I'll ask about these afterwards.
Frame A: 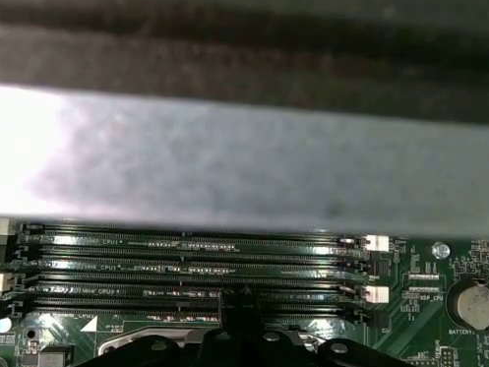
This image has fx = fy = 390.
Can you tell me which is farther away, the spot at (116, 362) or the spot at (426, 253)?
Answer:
The spot at (426, 253), it's more distant.
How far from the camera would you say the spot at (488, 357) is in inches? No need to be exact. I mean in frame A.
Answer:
That's 7 inches.
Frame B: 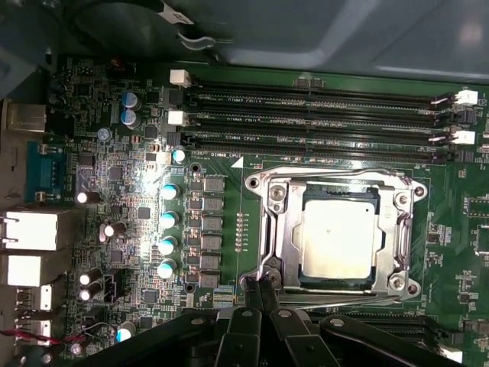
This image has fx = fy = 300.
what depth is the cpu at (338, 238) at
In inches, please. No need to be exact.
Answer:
I'd estimate 6 inches.
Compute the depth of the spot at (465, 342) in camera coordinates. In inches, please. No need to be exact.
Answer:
About 7 inches.
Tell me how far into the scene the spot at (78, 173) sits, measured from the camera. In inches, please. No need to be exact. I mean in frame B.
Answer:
The spot at (78, 173) sits about 7 inches away.
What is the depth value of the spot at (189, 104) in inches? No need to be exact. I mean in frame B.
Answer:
Around 6 inches.
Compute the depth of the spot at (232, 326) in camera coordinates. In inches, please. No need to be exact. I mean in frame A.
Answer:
Roughly 5 inches from the viewpoint.
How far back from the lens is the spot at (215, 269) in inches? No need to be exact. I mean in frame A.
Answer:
I'd say 7 inches.
